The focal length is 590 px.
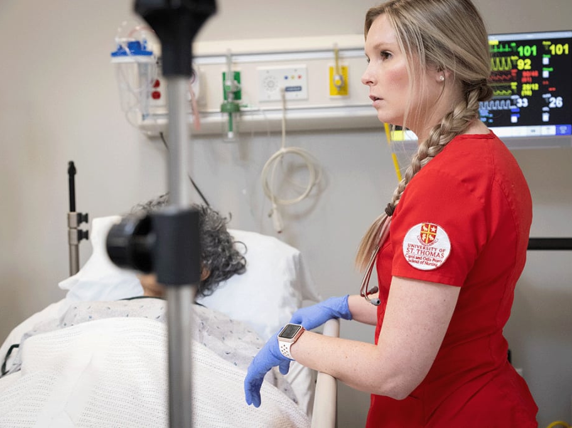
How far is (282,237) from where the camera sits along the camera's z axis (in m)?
2.60

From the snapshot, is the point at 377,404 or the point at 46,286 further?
the point at 46,286

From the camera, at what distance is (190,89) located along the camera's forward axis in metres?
2.30

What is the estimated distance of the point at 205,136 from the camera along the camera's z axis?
102 inches

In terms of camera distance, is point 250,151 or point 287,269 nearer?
point 287,269

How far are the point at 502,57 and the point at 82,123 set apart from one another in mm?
1757

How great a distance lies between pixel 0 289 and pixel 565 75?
2.52 meters

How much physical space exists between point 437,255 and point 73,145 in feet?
6.92

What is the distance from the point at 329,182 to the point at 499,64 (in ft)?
2.72

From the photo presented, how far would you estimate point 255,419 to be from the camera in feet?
4.35

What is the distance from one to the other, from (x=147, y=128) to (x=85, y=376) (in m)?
1.35

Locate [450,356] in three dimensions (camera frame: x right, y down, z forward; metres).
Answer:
(0.29, 0.25, 1.04)

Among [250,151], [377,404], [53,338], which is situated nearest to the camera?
[377,404]

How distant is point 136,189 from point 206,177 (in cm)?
32

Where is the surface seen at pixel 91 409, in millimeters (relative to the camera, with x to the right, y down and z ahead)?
(-395, 398, 1215)

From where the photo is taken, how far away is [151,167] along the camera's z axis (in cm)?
262

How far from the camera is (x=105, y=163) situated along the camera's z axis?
2.63 metres

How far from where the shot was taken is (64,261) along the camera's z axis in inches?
105

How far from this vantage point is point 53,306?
221 cm

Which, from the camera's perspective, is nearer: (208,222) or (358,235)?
(208,222)

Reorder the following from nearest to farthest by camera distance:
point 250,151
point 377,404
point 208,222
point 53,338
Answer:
point 377,404 → point 53,338 → point 208,222 → point 250,151

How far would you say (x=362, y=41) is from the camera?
2374 mm

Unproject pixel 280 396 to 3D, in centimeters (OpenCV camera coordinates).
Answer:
(-1, 44, 144)
